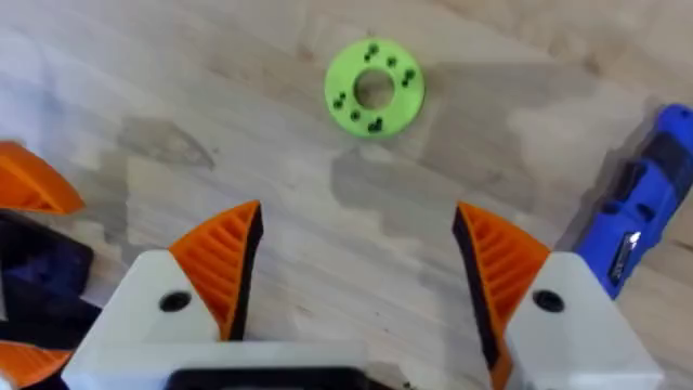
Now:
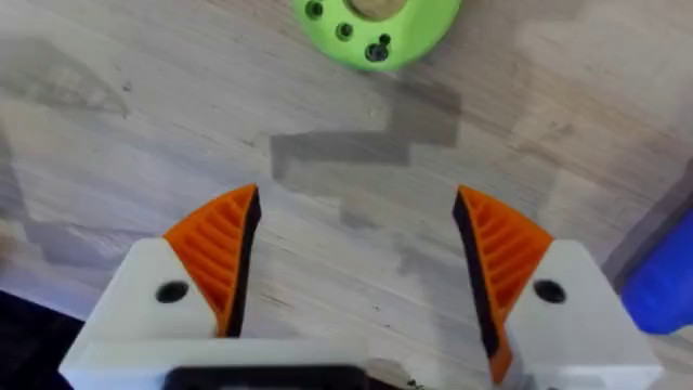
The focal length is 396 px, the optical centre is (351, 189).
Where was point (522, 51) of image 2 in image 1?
[464, 127]
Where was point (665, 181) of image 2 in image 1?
[569, 210]
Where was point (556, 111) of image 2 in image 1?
[490, 164]
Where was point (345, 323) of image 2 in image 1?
[355, 325]
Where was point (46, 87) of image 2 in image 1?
[162, 150]
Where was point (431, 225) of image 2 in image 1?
[415, 244]
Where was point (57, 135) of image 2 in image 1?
[163, 182]
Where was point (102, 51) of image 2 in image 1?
[203, 128]
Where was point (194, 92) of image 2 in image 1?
[258, 153]
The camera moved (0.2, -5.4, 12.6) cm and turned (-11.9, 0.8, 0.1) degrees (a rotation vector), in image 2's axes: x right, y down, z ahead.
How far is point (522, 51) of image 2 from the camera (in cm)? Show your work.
Match in image 1: (464, 127)
Lens distortion: small
Without the rotation = (464, 127) rotated by (11.9, -0.8, -0.1) degrees = (464, 39)
Shift in x = 464 - 522 = -58 px
Pixels from centre = 464 - 351 = 113 px
Depth = (focal length * move right - pixels from centre * move ahead) / shift = (396 * 0.2 - 113 * 12.6) / (-58) = (79.2 - 1423.8) / (-58) = -1344.6 / (-58) = 23.2 cm
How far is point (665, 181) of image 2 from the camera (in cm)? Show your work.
Match in image 1: (569, 210)
Lens distortion: small
Without the rotation = (569, 210) rotated by (11.9, -0.8, -0.1) degrees = (564, 127)
Shift in x = 564 - 665 = -101 px
Pixels from centre = 564 - 351 = 213 px
Depth = (focal length * move right - pixels from centre * move ahead) / shift = (396 * 0.2 - 213 * 12.6) / (-101) = (79.2 - 2683.8) / (-101) = -2604.6 / (-101) = 25.8 cm
